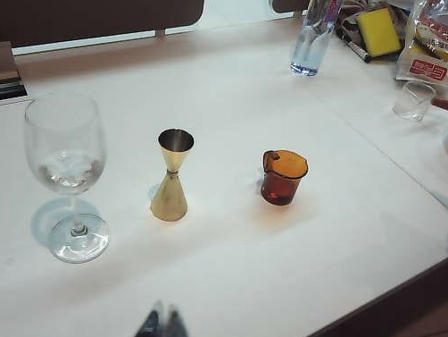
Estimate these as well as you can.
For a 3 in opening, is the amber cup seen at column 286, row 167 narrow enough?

Yes.

